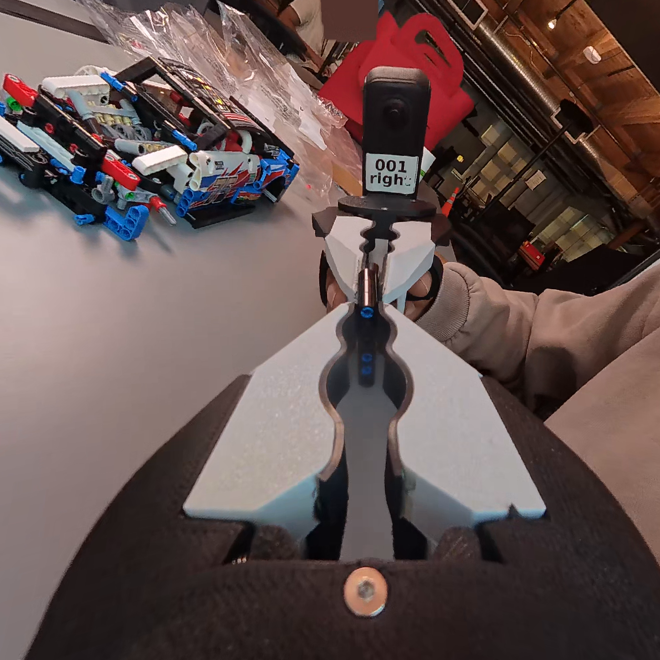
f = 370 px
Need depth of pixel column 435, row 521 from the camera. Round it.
7cm.

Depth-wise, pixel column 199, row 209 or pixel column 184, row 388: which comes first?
Pixel column 184, row 388.

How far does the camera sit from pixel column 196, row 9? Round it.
56cm.

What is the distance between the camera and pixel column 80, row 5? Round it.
48cm.

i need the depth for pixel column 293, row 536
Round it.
7cm.

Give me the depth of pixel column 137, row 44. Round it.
46cm.

